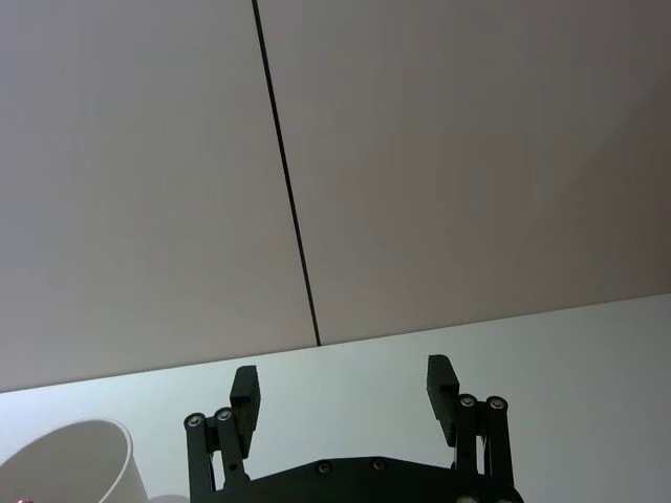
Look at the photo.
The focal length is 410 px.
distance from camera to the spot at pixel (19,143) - 38 centimeters
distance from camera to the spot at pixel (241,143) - 39 centimeters
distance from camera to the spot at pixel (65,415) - 45 centimeters
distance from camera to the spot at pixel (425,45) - 36 centimeters
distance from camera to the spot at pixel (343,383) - 44 centimeters
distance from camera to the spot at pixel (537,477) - 33 centimeters
